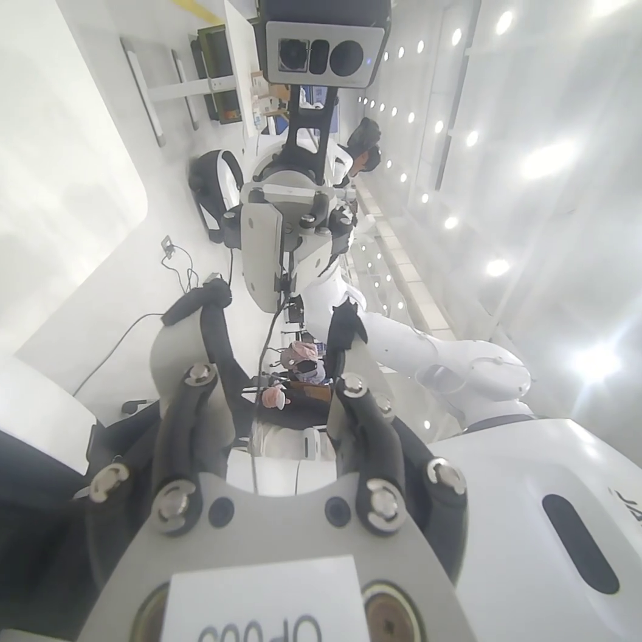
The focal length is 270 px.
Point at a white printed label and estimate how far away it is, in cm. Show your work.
Position in the image: (264, 602)
Edges: (166, 598), (362, 598)
Size in pixels = 362 − 166 = 196 px
Physical size ≈ 3.3 cm
Distance = focal length × physical size ÷ size in pixels = 270 × 3.3 ÷ 196 = 4.5 cm
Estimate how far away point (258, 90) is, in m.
1.723
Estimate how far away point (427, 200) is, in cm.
564.2
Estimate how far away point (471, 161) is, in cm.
455.4
